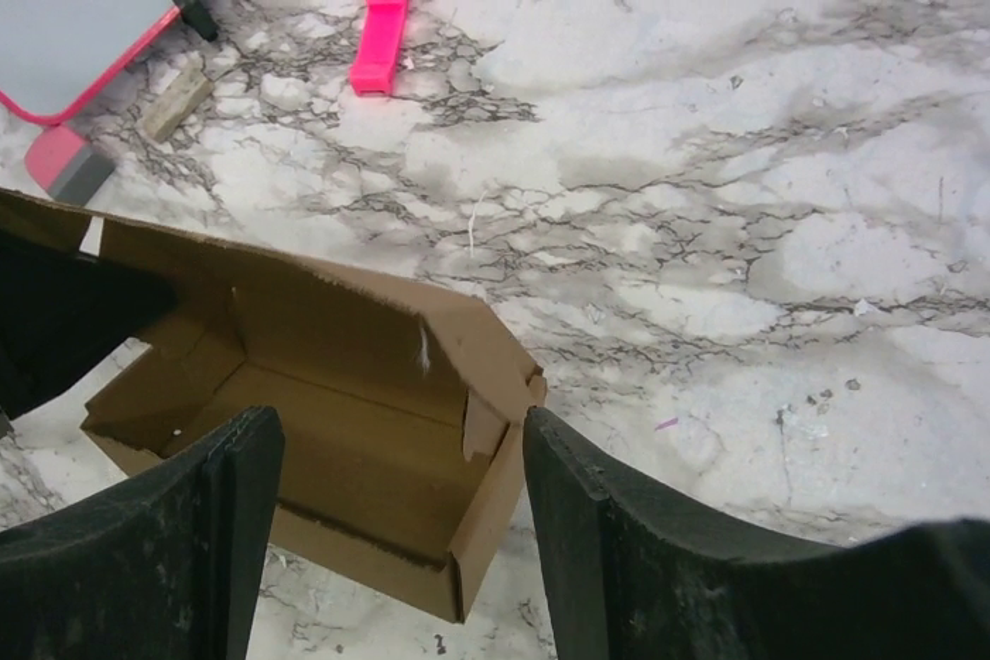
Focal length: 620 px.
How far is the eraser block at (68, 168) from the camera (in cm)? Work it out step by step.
Actual size ≈ 5.4 cm
Endpoints: (34, 141), (95, 190)
Size in pixels = √((95 − 34)² + (190 − 141)²) = 78 px
Distance from the camera = focal length × actual size ÷ size in pixels = 620 × 5.4 ÷ 78 = 42.9 cm
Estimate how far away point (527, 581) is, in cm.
29.8
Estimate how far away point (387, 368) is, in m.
0.290
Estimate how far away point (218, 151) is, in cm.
39.6
